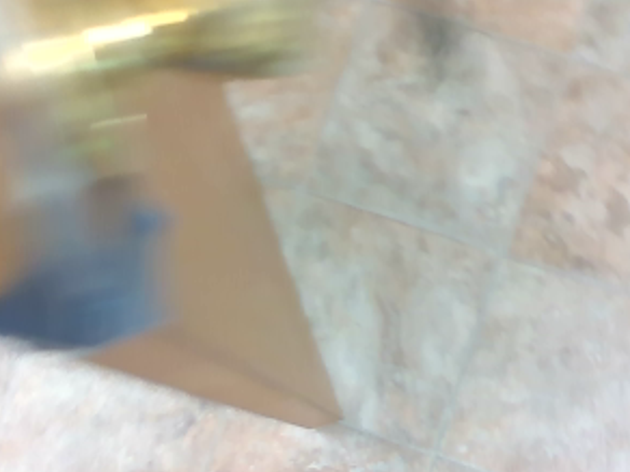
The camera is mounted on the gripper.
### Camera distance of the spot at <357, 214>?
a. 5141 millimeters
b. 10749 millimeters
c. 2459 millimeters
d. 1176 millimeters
d

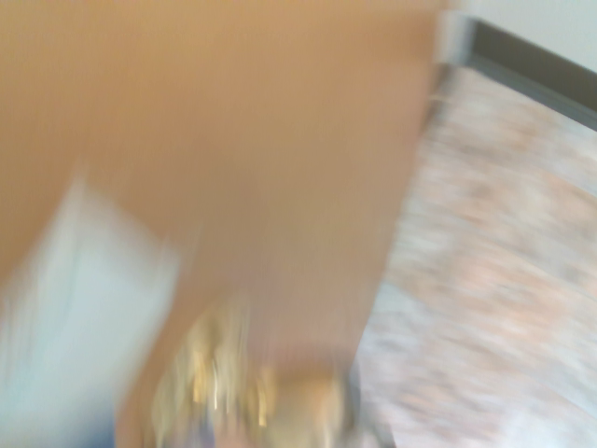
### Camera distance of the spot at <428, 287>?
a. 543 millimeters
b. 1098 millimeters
b

